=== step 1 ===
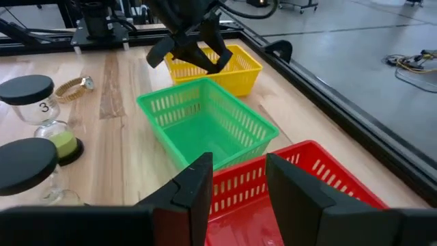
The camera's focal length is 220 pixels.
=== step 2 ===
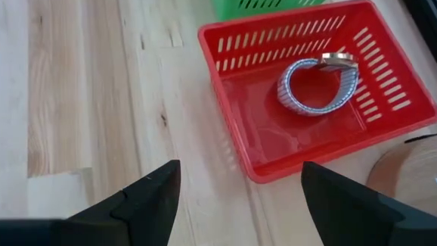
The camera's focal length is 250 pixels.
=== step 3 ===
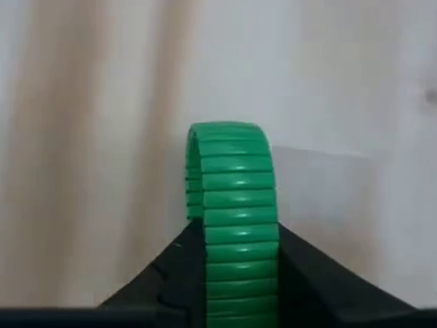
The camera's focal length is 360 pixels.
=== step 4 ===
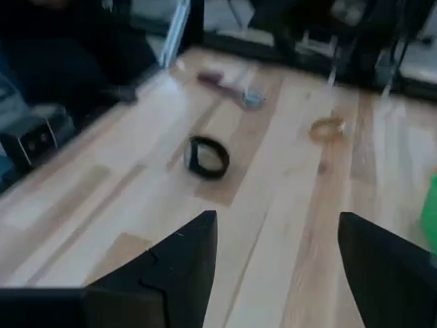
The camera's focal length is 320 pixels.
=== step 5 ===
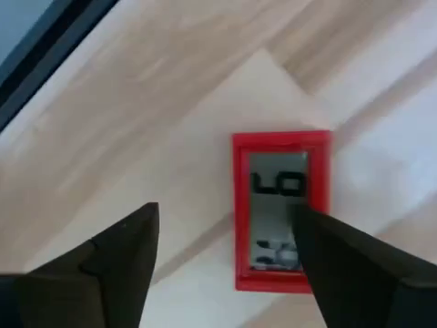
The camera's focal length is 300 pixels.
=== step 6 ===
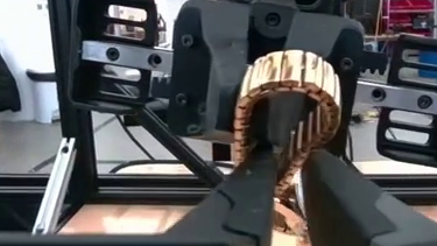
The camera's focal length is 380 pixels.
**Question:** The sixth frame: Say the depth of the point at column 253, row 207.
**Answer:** 6.9cm

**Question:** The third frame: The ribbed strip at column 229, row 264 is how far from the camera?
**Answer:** 8.3cm

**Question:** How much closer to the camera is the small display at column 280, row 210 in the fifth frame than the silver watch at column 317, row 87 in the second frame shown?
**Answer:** 11.7cm

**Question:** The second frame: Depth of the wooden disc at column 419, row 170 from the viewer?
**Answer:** 18.7cm

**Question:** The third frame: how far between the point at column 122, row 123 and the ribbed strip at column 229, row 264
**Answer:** 5.9cm

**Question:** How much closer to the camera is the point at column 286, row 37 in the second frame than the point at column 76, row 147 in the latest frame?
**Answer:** 38.9cm

